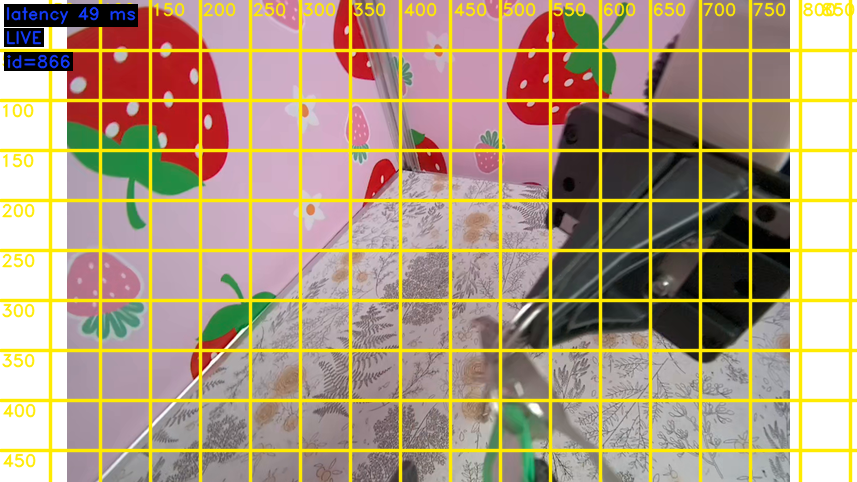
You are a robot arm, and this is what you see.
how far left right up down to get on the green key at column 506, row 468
1.0 cm right, 0.1 cm up.
